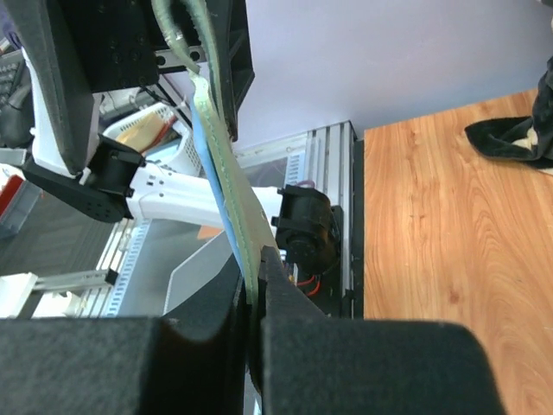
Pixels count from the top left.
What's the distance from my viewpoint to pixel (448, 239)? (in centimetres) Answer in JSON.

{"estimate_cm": 51.5}

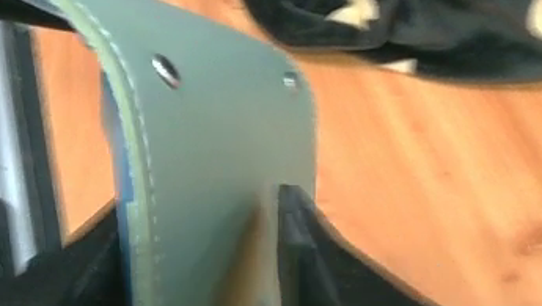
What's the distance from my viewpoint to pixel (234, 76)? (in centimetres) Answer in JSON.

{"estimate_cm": 14.7}

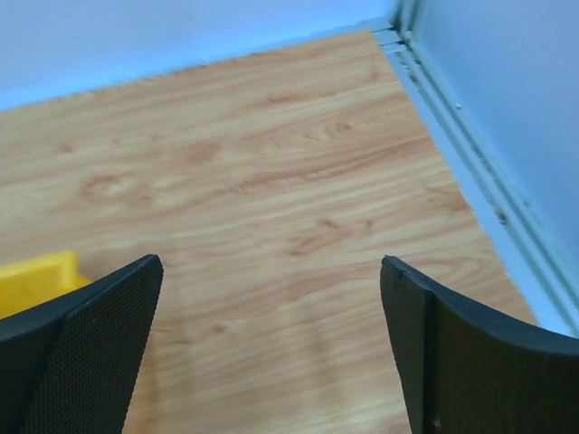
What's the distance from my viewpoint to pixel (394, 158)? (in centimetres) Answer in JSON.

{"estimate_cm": 41.2}

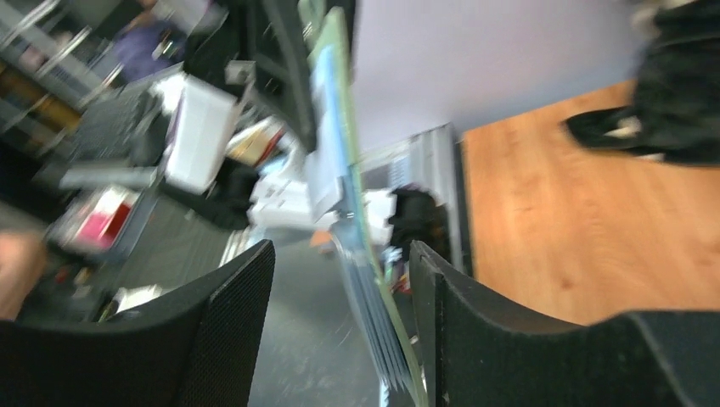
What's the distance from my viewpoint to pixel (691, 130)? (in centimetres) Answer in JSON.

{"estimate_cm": 45.0}

